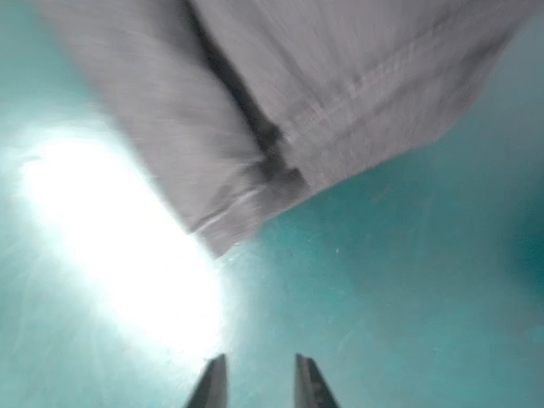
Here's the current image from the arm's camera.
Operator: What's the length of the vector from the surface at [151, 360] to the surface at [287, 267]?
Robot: The estimated distance from the surface at [287, 267] to the surface at [151, 360] is 104 millimeters.
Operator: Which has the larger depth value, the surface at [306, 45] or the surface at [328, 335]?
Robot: Of the pair the surface at [306, 45] and the surface at [328, 335], the one farther out is the surface at [328, 335].
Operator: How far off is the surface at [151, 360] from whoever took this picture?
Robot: In this image, the depth of the surface at [151, 360] is roughly 186 millimeters.
